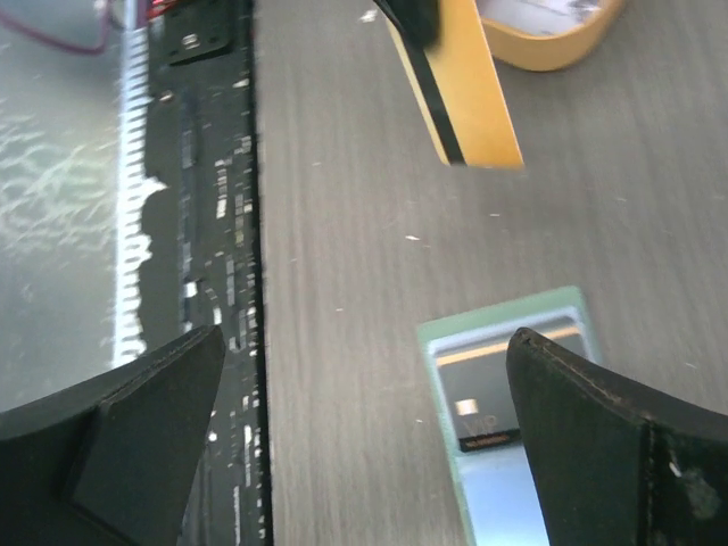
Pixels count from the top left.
depth reading for the spot at (286, 44)	41.4 cm.
depth reading for the spot at (720, 223)	28.6 cm.
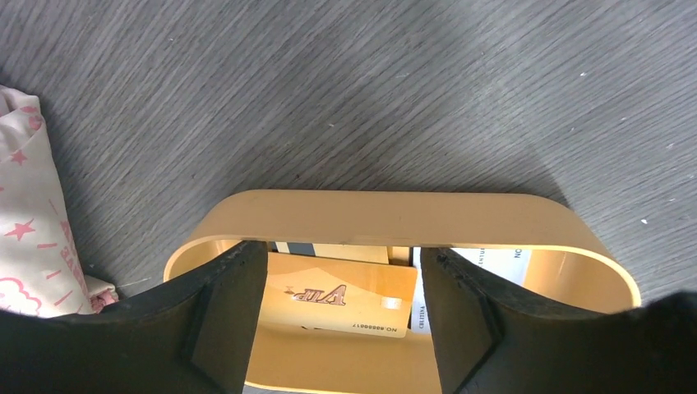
depth reading for the spot at (426, 19)	12.5 cm.
depth reading for the spot at (662, 70)	12.5 cm.
